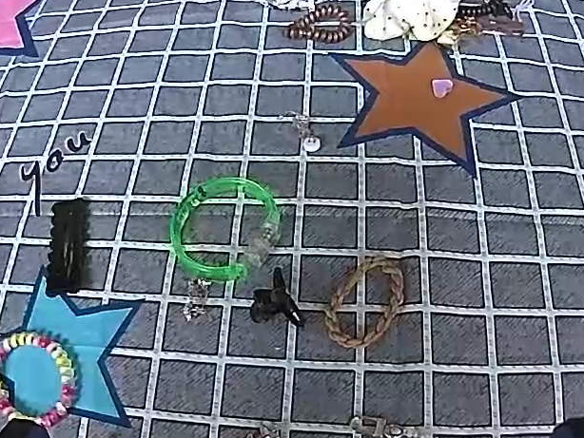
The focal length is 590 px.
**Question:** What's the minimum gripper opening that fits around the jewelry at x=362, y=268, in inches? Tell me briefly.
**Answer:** roughly 1.7 inches

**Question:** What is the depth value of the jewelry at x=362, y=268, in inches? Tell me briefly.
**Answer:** Its depth is about 15.0 inches.

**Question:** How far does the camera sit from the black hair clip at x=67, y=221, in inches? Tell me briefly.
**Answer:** Somewhere near 16.4 inches.

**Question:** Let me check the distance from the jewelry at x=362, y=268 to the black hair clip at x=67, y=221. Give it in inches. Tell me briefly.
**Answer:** My estimate is 8.7 inches.

